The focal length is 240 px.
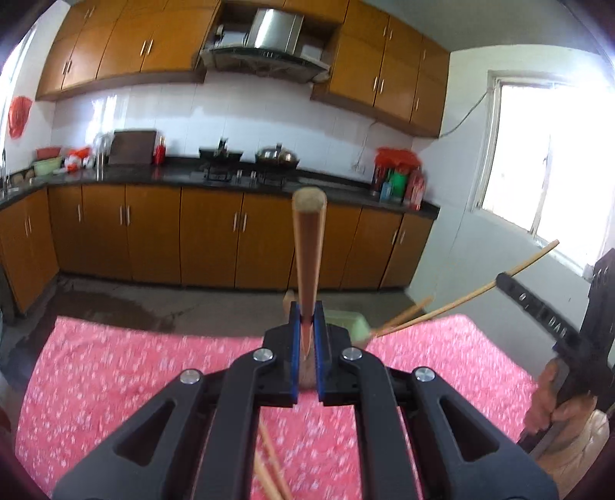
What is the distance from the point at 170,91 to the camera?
4.381ft

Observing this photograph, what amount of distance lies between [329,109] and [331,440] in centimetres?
213.1

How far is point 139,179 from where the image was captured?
111.4 centimetres

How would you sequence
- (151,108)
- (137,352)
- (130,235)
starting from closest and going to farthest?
1. (137,352)
2. (130,235)
3. (151,108)

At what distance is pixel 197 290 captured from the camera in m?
1.559

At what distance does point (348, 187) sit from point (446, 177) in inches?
35.71

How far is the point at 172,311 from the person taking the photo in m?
1.300

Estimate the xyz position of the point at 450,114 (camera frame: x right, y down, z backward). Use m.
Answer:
(1.299, -1.238, -1.571)

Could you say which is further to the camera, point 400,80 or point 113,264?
point 400,80

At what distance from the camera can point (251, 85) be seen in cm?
151.4

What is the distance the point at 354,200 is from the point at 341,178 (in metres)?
0.568

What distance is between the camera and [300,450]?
26.8 cm

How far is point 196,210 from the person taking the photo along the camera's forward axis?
4.255 feet

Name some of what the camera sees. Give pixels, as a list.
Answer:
- wooden chopstick [308, 246]
- red floral table [115, 369]
- pale green utensil holder [345, 323]
- window [546, 161]

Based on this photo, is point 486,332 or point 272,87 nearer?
point 486,332

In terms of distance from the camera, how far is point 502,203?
4.315ft

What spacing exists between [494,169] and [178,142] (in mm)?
2541

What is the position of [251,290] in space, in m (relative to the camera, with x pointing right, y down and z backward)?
(-0.411, 0.296, -1.717)
